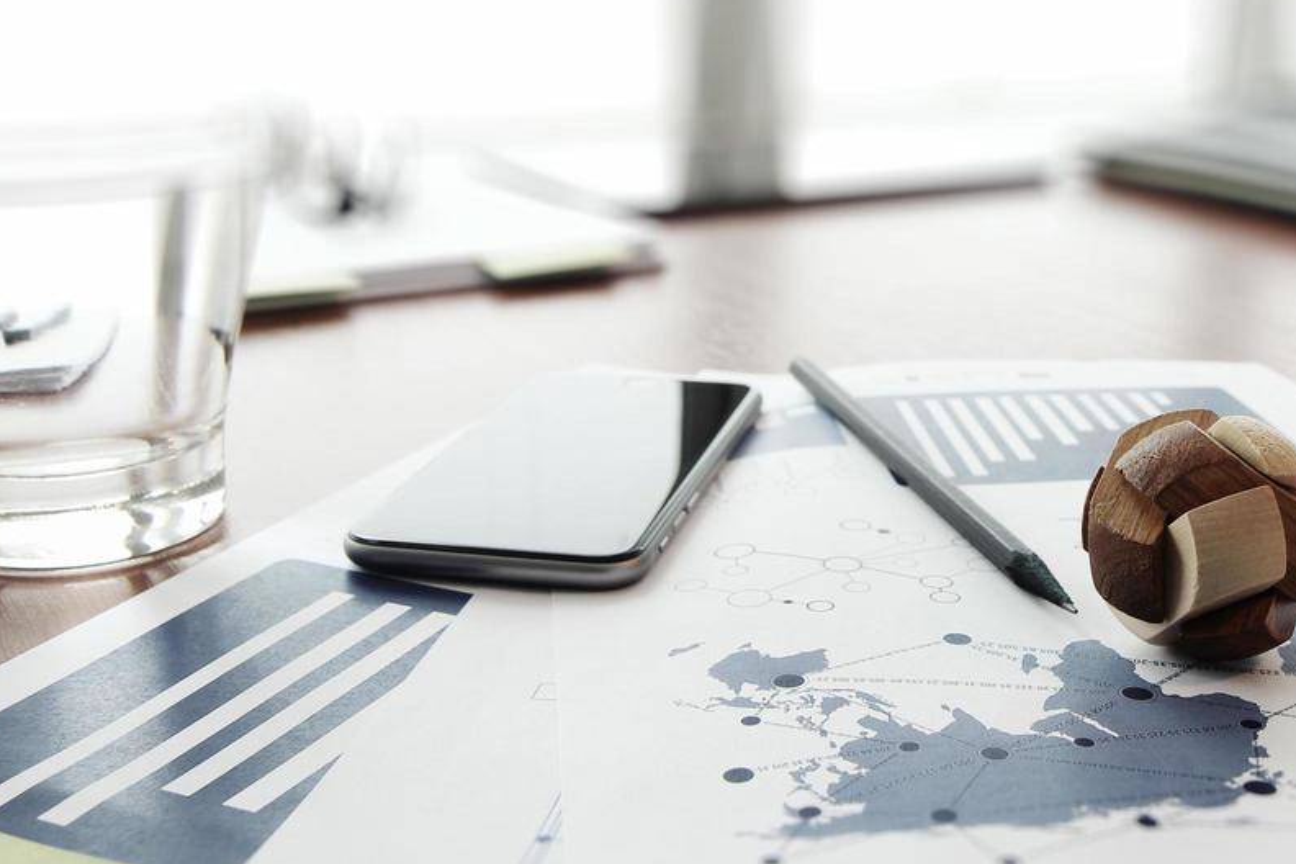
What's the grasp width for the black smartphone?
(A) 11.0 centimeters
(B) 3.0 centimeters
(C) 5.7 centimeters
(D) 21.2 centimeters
C

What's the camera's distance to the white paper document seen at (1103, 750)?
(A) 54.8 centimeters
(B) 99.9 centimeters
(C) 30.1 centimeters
A

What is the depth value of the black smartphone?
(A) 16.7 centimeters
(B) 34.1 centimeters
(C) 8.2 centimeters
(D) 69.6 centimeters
D

